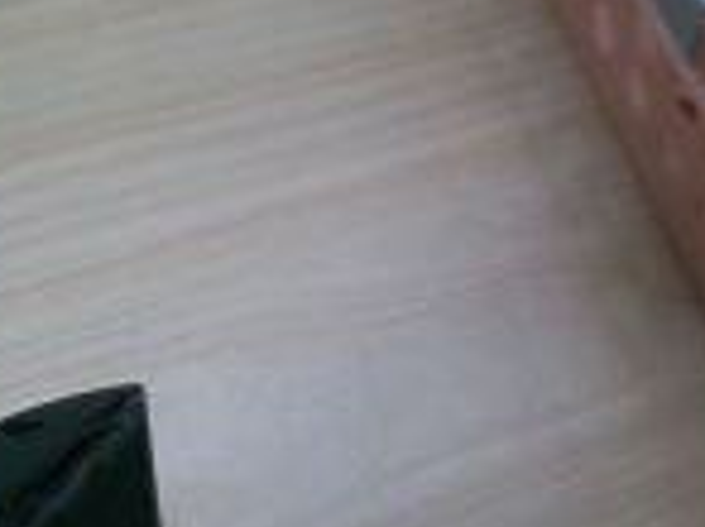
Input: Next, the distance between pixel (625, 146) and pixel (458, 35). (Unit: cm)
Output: 4.5 cm
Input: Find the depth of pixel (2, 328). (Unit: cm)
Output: 20.3 cm
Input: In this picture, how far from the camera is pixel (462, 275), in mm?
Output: 199 mm
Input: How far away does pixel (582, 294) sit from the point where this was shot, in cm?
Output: 19.5 cm
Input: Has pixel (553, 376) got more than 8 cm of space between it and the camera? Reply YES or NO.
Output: YES
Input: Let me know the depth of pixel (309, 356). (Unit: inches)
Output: 7.7 in
